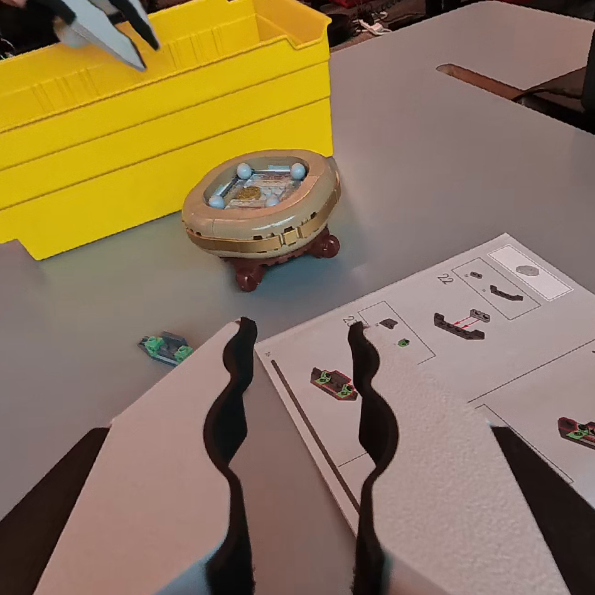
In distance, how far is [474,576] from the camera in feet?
0.20

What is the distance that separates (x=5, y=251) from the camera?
1.485ft

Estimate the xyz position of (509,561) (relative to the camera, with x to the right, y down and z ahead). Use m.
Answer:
(0.029, 0.037, 0.064)

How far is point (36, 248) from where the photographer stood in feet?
1.36

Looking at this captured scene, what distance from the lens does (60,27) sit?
0.48 meters

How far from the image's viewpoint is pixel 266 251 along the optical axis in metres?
0.31

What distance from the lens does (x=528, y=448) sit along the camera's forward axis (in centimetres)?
8.4

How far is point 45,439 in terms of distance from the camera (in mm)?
273

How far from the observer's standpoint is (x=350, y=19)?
3.29 metres

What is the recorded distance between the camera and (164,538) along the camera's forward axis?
6.9 cm
